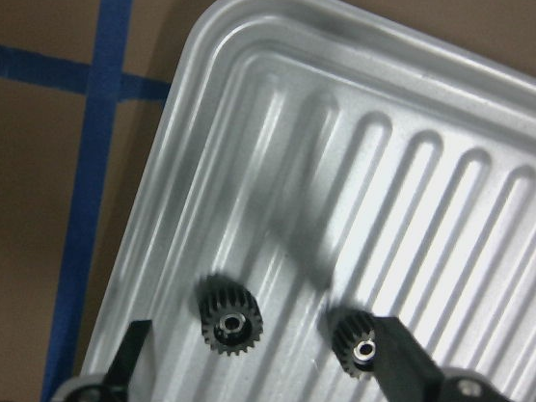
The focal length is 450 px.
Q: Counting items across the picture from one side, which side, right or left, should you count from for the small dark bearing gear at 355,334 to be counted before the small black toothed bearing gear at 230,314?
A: right
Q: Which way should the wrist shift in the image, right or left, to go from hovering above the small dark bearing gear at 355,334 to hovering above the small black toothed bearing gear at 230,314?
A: left
